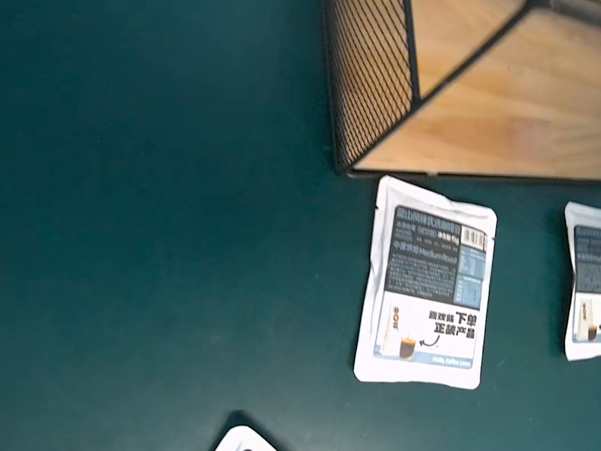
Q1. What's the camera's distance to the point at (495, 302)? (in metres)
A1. 0.264 metres

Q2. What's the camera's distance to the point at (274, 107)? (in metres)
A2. 0.238 metres

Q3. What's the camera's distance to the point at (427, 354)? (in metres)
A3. 0.243 metres

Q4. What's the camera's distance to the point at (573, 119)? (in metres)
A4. 0.286 metres

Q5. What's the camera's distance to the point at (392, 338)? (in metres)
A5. 0.238 metres

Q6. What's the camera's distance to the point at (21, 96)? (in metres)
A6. 0.211 metres

